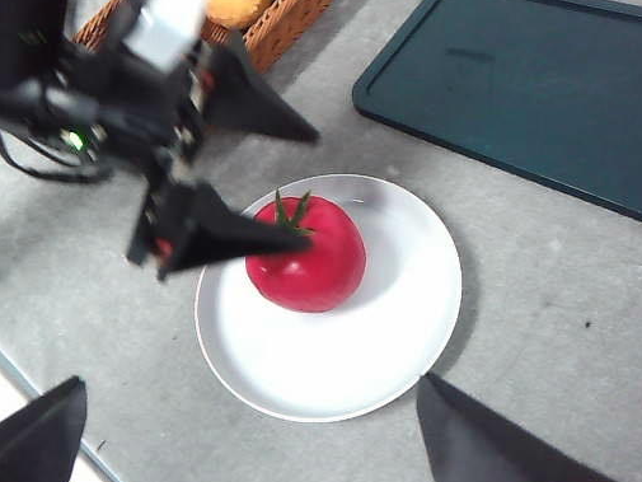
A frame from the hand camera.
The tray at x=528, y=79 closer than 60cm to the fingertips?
yes
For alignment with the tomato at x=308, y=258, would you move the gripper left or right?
right
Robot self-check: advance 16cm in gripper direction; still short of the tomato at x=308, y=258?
yes
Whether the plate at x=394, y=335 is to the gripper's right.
yes
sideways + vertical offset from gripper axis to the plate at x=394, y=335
right 9.2cm, down 11.1cm
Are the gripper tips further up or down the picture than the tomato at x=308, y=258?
down
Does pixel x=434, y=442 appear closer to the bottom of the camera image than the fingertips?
yes
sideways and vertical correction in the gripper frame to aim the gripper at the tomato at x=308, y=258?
right 3.4cm, down 5.7cm
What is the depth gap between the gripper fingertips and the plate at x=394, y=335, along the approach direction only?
22.4cm
